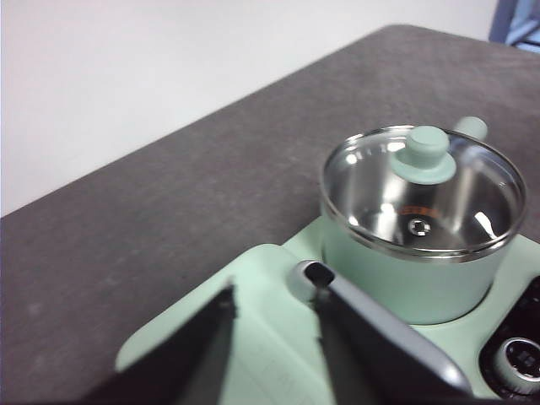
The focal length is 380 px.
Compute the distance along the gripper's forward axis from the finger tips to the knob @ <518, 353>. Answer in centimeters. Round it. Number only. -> 11
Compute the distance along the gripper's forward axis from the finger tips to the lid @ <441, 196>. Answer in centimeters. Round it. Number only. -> 19
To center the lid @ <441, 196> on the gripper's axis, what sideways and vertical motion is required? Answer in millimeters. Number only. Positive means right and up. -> (+133, -33)
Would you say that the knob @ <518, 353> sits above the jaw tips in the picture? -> no
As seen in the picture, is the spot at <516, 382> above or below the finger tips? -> below
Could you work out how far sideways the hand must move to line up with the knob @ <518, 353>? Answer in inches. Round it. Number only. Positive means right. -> +7
